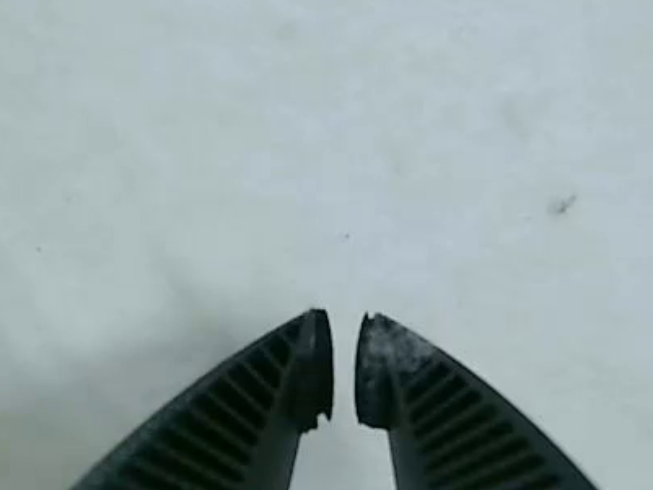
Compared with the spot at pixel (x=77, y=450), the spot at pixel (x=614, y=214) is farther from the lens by 3.2 centimeters.
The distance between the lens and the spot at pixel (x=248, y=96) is 15.8 centimeters.
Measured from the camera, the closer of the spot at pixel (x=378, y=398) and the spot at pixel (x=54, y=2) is the spot at pixel (x=378, y=398).
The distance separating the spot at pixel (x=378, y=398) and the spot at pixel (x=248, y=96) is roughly 7.5 centimeters.
